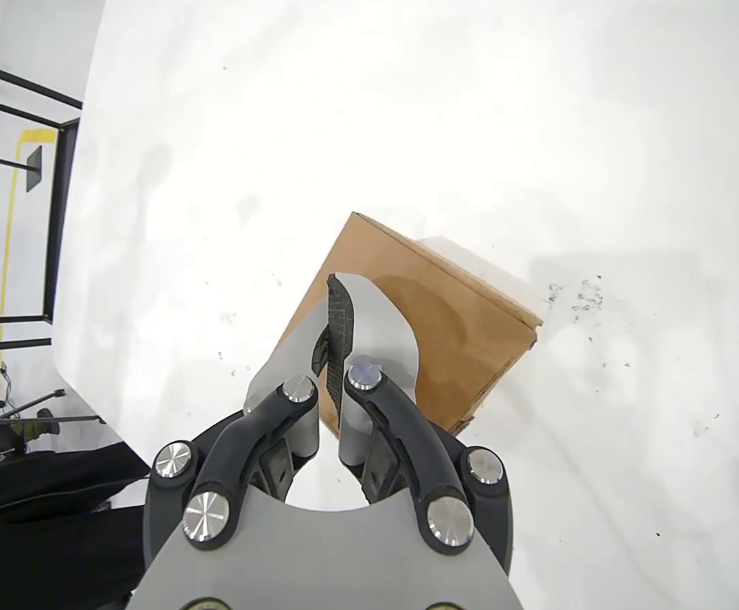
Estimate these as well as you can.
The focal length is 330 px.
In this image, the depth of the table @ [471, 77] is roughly 184 mm.
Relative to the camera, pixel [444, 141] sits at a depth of 192 mm.
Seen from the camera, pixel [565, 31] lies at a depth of 162 mm.
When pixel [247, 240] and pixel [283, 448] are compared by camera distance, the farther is pixel [247, 240].
